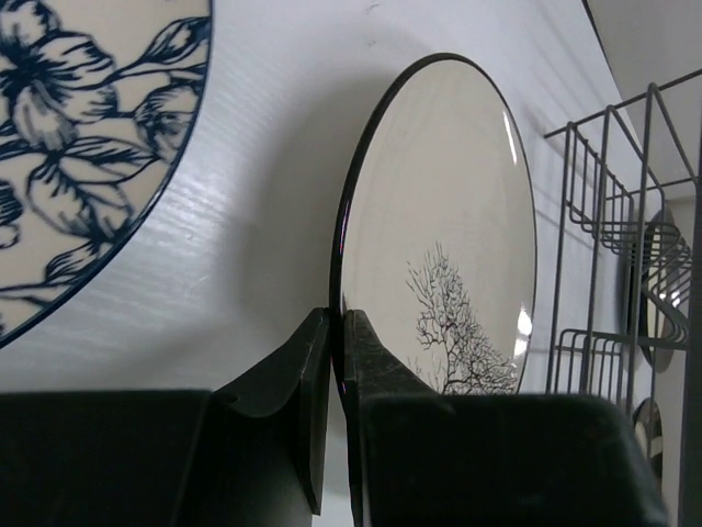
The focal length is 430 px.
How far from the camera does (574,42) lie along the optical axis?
394 mm

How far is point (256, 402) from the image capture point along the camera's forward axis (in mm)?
71

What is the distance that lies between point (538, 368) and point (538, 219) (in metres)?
0.118

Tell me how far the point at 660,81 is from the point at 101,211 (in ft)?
2.164

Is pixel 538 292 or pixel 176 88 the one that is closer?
pixel 176 88

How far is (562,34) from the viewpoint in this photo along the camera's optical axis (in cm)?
37.1

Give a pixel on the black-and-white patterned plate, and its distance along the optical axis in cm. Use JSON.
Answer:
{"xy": [77, 144], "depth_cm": 10.6}

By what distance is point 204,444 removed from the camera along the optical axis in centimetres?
4.1

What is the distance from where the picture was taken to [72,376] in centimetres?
11.6

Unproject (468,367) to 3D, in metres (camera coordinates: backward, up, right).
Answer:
(-0.251, -0.057, 0.067)

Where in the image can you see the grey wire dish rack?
(614,220)

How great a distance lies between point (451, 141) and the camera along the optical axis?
9.12 inches

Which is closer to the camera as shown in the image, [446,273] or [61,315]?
[61,315]

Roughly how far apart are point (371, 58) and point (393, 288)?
10.7 centimetres

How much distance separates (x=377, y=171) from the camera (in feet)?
0.630

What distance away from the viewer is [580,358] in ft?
1.365

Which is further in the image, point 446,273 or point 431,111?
point 446,273

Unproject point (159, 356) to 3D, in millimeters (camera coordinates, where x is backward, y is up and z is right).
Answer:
(-133, -27, -60)
